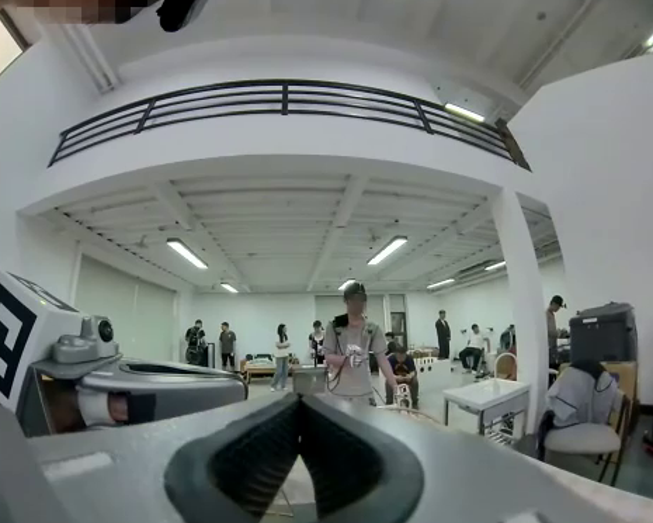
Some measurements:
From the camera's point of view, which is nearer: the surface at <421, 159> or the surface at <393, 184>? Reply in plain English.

Of the surface at <421, 159> and the surface at <393, 184>, the shallower in depth is the surface at <421, 159>.

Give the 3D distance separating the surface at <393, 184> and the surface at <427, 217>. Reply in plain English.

The estimated distance from the surface at <427, 217> to the surface at <393, 184> is 1.01 meters.

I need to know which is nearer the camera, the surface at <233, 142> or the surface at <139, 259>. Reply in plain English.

Between the surface at <233, 142> and the surface at <139, 259>, the lens is nearest to the surface at <233, 142>.

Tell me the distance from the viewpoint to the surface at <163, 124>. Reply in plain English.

The z-distance from the camera to the surface at <163, 124> is 1.56 meters.

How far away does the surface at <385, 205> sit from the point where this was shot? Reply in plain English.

The distance between the lens and the surface at <385, 205> is 2.72 meters.

